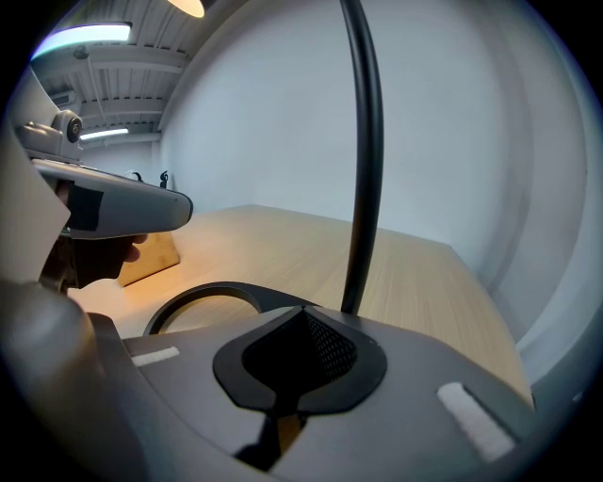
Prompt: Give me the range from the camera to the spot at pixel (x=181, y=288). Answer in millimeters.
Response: roughly 160 millimeters

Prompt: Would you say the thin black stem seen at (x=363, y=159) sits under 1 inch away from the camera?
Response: no

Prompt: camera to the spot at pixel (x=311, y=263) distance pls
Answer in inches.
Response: roughly 10.0 inches

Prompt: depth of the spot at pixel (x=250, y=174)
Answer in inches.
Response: roughly 32.0 inches

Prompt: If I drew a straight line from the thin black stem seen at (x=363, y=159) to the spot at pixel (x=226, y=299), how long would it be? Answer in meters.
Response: roughly 0.189 meters

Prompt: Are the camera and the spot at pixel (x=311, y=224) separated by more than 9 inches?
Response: yes

